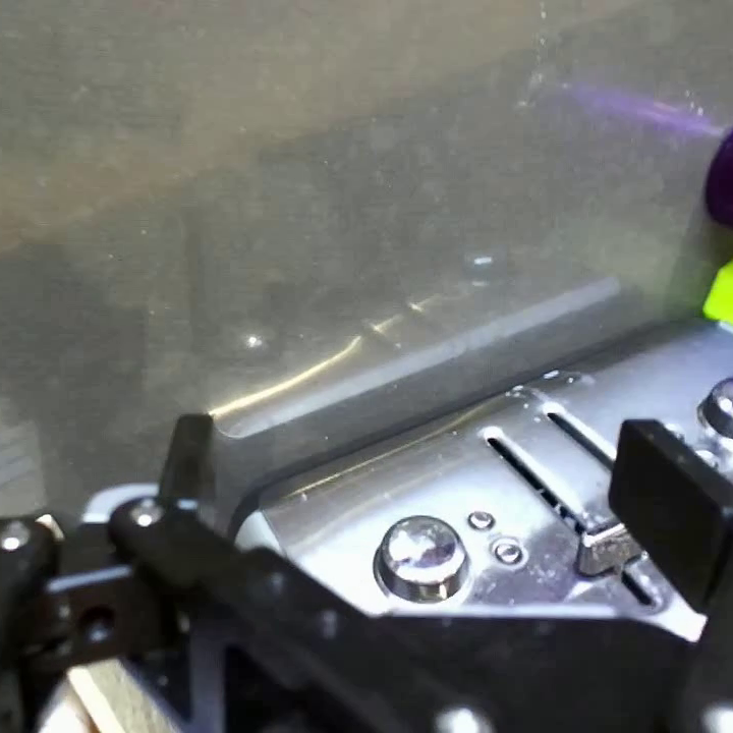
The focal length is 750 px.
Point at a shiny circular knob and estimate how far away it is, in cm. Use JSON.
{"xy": [421, 561], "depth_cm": 31.2}
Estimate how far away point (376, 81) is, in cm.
31.3
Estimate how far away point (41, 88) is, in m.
0.27
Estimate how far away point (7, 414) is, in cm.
32.3
